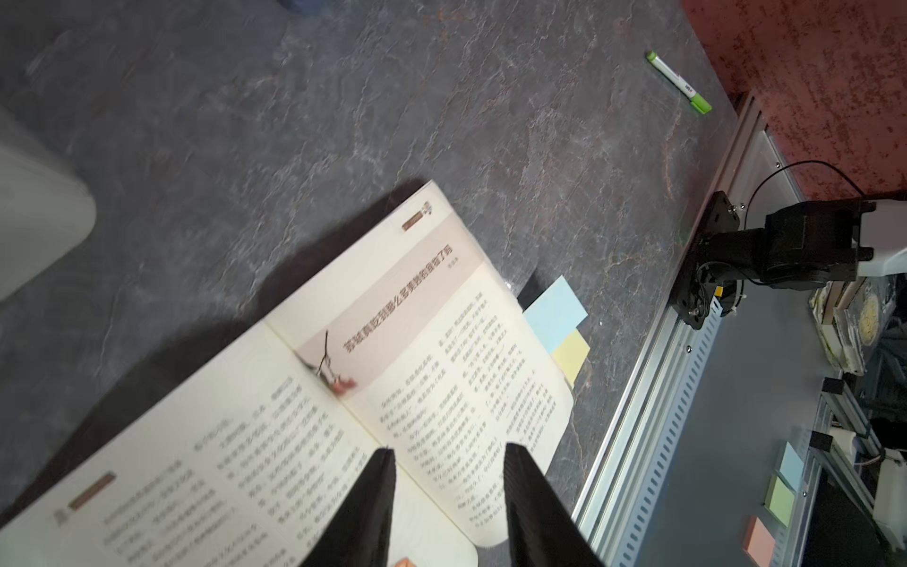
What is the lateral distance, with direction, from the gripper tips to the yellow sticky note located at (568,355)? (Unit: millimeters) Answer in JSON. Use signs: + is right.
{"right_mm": 131}
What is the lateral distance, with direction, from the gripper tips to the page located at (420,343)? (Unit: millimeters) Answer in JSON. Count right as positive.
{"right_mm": -23}
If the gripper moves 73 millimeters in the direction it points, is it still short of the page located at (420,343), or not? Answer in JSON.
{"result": true}
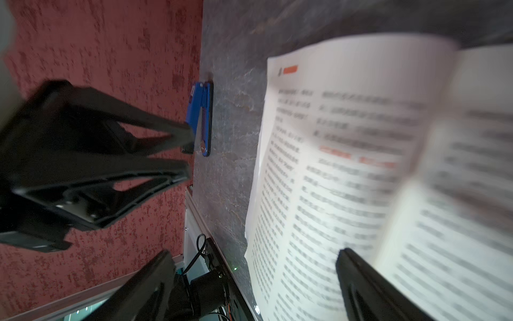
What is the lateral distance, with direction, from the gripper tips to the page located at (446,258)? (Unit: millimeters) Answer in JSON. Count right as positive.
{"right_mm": 119}
